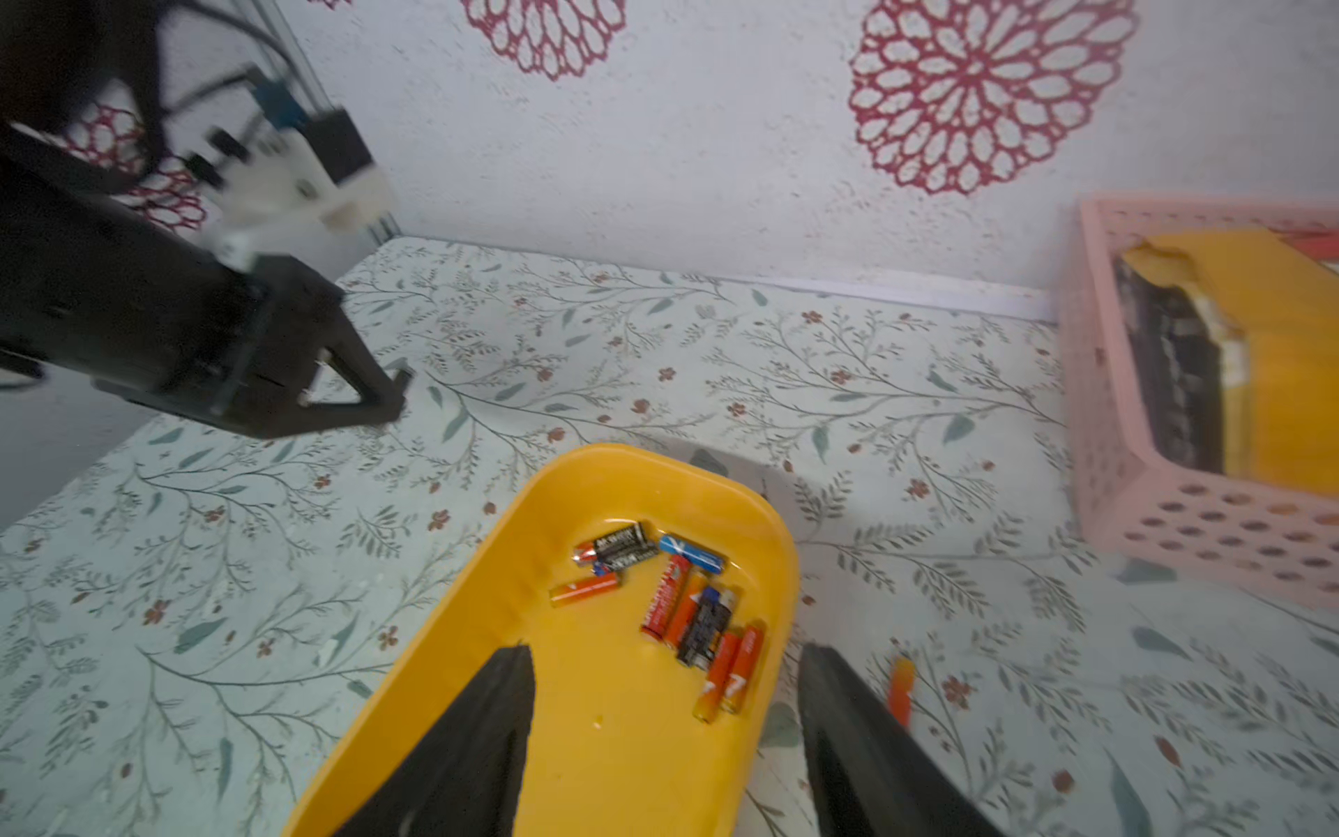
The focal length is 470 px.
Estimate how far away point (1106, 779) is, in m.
0.213
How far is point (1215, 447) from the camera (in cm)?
23.1
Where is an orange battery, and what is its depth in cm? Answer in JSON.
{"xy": [708, 702], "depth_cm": 24.8}
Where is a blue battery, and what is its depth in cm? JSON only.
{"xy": [671, 545], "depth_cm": 30.7}
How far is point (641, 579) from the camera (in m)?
0.306
